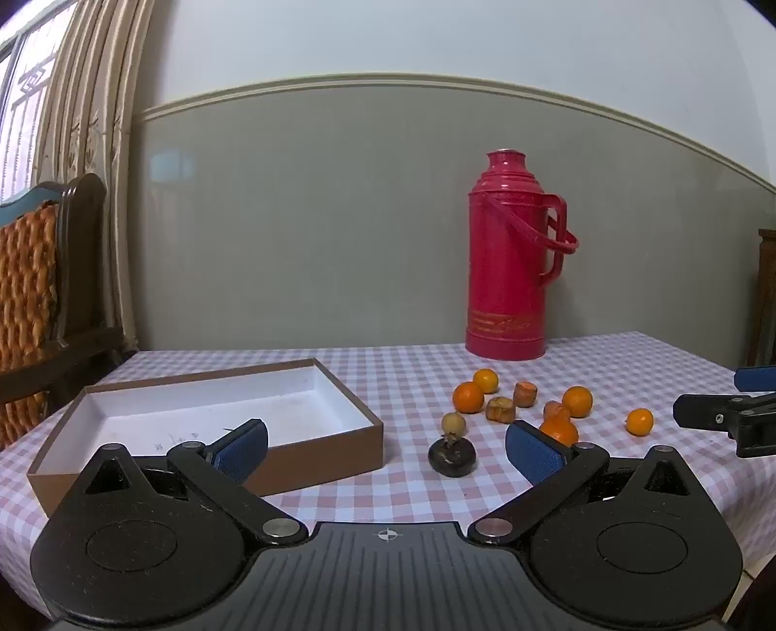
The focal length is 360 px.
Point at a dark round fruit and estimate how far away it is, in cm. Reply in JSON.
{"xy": [454, 461], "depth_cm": 29.4}
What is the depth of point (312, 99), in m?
0.619
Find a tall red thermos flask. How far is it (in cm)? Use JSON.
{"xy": [510, 220], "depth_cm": 52.5}
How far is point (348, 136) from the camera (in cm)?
64.3
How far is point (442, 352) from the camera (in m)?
0.659
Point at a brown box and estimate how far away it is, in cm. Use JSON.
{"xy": [311, 415], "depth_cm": 42.0}
